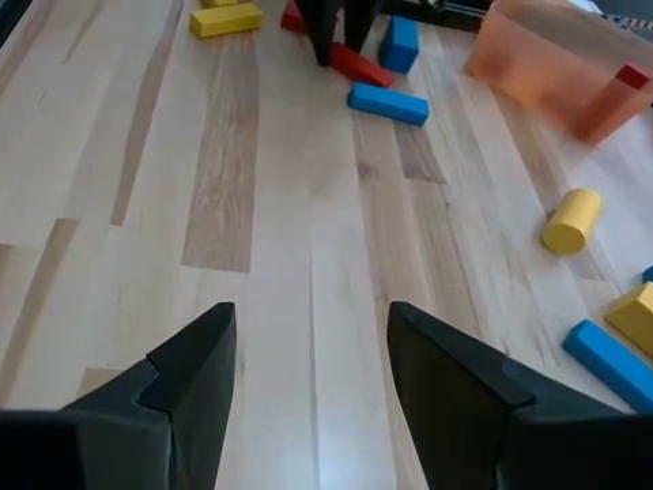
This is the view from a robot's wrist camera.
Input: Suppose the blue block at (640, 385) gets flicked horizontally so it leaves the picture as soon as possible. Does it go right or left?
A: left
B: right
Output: B
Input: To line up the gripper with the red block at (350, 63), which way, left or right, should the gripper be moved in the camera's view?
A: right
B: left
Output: A
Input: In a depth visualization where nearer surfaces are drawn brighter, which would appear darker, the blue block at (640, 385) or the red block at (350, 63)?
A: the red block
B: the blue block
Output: A
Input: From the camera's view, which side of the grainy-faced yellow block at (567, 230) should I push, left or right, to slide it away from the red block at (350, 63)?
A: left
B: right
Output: A
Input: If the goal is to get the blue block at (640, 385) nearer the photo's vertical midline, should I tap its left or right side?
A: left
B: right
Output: B
